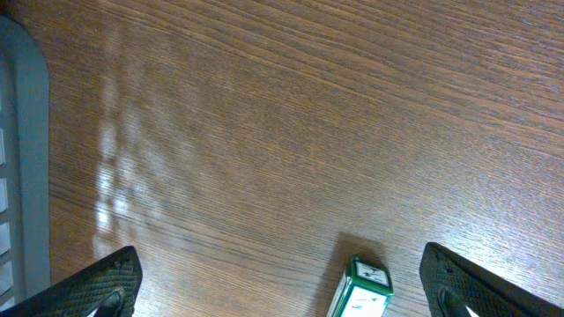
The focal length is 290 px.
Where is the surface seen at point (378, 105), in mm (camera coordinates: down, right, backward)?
(-36, 64, -190)

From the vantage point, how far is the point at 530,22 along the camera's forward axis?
0.164 m

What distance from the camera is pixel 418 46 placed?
17.7 cm

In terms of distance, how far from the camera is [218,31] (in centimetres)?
19.2

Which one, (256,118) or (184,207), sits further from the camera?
(184,207)

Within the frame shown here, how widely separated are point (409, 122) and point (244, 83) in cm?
11.5

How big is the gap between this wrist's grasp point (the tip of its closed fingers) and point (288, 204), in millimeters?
127

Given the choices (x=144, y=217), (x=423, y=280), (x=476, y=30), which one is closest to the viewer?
(x=423, y=280)

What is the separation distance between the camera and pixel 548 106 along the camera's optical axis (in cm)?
17.6

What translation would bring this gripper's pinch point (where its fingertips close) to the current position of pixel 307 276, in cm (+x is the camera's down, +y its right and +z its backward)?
(6.4, 2.1, -14.3)

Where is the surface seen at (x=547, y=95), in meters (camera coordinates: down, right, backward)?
(-0.039, 0.163, -0.174)

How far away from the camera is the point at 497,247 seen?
0.207 meters

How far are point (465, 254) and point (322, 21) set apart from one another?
0.644 ft

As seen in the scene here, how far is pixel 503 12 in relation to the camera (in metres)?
0.165

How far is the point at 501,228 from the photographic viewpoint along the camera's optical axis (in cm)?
20.2

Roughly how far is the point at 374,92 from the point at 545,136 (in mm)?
112

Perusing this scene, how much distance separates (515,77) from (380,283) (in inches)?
6.32

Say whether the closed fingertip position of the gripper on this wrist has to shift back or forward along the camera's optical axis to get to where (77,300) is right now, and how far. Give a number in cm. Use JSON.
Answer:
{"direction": "back", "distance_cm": 2.8}

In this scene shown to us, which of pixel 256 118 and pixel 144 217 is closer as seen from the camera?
pixel 256 118

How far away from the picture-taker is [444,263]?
82mm

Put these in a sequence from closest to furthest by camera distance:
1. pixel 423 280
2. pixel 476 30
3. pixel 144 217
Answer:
pixel 423 280, pixel 476 30, pixel 144 217

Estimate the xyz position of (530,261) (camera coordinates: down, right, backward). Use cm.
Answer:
(7.4, 18.1, -20.6)

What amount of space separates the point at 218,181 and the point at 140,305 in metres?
0.162

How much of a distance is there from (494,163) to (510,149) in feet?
0.042

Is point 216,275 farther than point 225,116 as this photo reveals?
Yes

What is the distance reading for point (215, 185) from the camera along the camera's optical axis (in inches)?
8.90

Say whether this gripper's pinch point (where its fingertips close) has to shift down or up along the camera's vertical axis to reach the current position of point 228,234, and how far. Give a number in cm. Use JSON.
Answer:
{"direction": "down", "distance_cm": 2.9}
